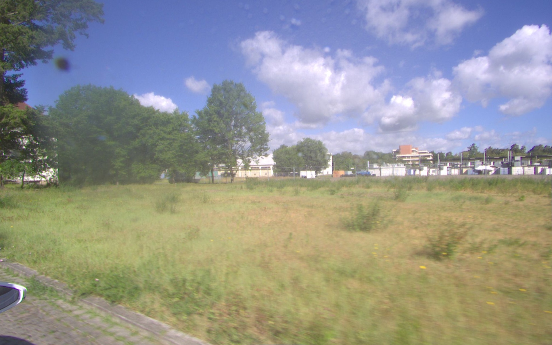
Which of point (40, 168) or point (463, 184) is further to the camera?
point (40, 168)

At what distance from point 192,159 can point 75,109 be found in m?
29.3

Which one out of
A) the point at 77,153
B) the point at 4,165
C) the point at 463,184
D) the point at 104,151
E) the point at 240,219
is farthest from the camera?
the point at 77,153

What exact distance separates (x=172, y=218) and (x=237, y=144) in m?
23.6

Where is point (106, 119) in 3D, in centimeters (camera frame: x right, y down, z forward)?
(-2187, -722, 3642)

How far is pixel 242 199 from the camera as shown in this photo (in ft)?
50.3

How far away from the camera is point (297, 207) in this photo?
1195cm

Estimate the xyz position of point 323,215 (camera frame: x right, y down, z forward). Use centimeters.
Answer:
(162, 124, 975)

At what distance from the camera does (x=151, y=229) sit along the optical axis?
7.45m

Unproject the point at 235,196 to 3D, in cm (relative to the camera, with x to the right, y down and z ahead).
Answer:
(-247, 111, 1725)

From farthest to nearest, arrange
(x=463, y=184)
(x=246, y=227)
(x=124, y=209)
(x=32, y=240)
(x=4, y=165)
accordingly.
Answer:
(x=4, y=165), (x=463, y=184), (x=124, y=209), (x=246, y=227), (x=32, y=240)

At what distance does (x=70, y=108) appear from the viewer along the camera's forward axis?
155ft

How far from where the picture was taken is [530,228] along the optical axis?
271 inches

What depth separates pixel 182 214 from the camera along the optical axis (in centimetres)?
1006

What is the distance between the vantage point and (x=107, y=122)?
3889 cm

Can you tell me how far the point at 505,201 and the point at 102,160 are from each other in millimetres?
40960

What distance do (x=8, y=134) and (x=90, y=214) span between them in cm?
2440

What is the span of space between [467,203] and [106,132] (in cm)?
3983

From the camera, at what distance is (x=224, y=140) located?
33384 millimetres

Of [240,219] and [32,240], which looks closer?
[32,240]

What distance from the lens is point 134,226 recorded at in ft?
25.3

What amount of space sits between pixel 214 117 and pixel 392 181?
59.5 feet

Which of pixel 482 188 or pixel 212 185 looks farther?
pixel 212 185
